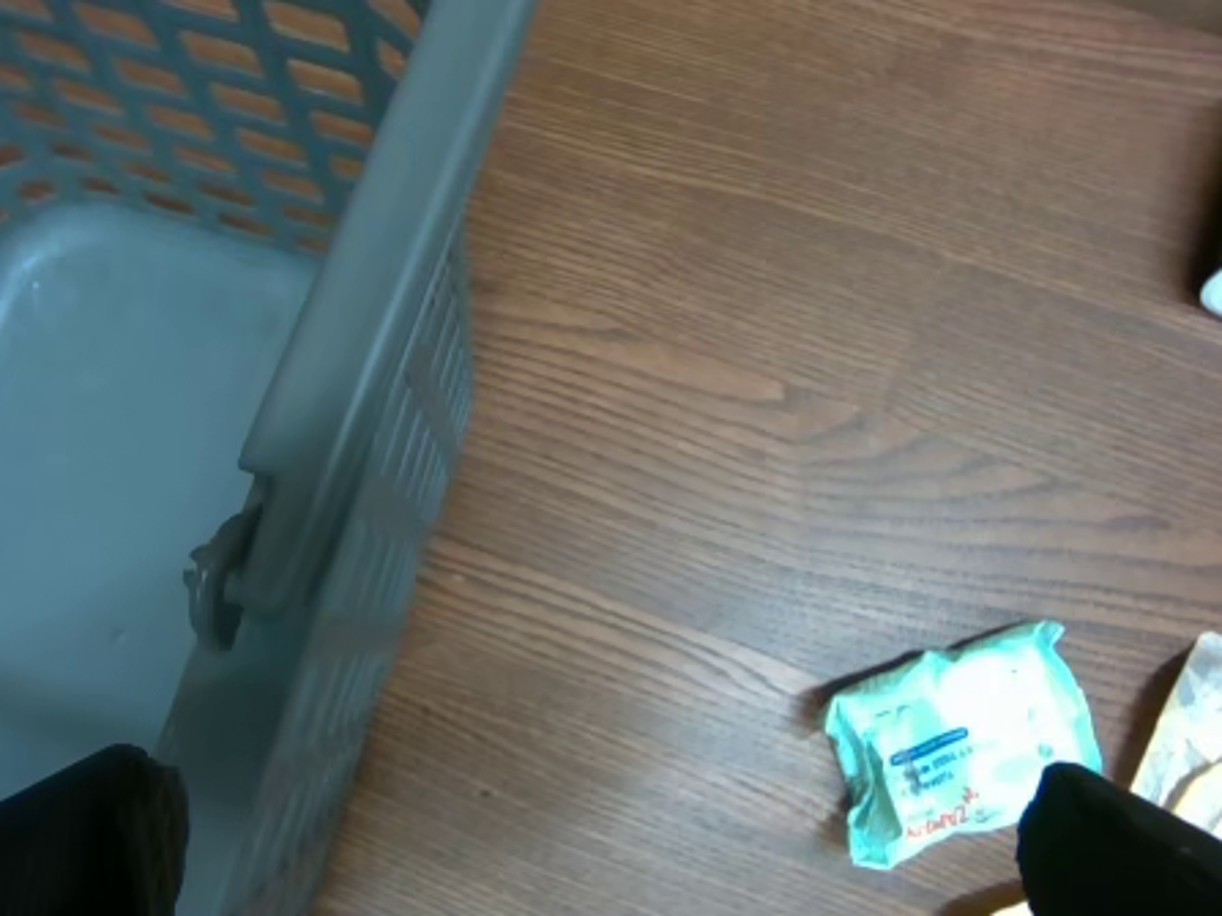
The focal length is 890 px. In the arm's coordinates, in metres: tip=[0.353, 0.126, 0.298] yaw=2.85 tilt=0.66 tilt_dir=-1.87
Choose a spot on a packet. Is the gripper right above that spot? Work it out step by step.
Packet: pixel (952, 728)
Where the gripper would land: (582, 702)
Error right in the image ≈ 0.153 m
Error up in the image ≈ -0.008 m
Image right, in the arm's axes = (cos(yaw), sin(yaw)) = (cos(2.85), sin(2.85)) = (-0.958, 0.287)
Image up, in the arm's axes = (-sin(yaw), cos(yaw)) = (-0.287, -0.958)
Move = error right × image right + error up × image up = 0.153 × (-0.958, 0.287) + (-0.008) × (-0.287, -0.958) = (-0.144, 0.052) m
Target = tip + move = (0.353, 0.126) + (-0.144, 0.052) = (0.209, 0.178) m
Distance to move = √((-0.144)² + 0.052²) = 0.153 m
Lined up (within 0.02 m)? 0.153 ≥ 0.02, so no
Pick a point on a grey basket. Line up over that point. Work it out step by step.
Grey basket: pixel (58, 187)
Where the gripper would land: (582, 702)
Error right in the image ≈ -0.232 m
Error up in the image ≈ 0.219 m
Image right, in the arm's axes = (cos(yaw), sin(yaw)) = (cos(2.85), sin(2.85)) = (-0.958, 0.287)
Image up, in the arm's axes = (-sin(yaw), cos(yaw)) = (-0.287, -0.958)
Move = error right × image right + error up × image up = -0.232 × (-0.958, 0.287) + 0.219 × (-0.287, -0.958) = (0.159, -0.276) m
Target = tip + move = (0.353, 0.126) + (0.159, -0.276) = (0.512, -0.150) m
Distance to move = √(0.159² + (-0.276)²) = 0.319 m
Lined up before the move (within 0.02 m)? 0.319 ≥ 0.02, so no
